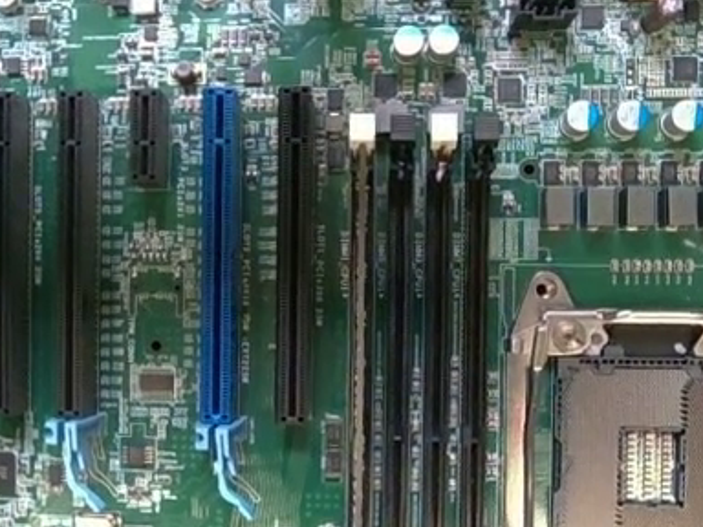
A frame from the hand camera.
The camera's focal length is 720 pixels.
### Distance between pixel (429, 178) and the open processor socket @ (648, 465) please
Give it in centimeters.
My estimate is 9.7 centimeters.

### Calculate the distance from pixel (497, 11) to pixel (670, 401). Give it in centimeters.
Straight line: 11.5 centimeters.

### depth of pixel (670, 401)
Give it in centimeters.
Depth: 19.5 centimeters.

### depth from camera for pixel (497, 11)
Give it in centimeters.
Close to 20.5 centimeters.

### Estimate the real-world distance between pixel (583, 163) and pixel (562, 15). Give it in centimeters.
Looks like 3.8 centimeters.

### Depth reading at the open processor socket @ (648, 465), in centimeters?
It's roughly 19.4 centimeters from the lens.

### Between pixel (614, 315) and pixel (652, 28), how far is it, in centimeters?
approx 7.7 centimeters

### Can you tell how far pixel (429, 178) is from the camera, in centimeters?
About 19.7 centimeters.

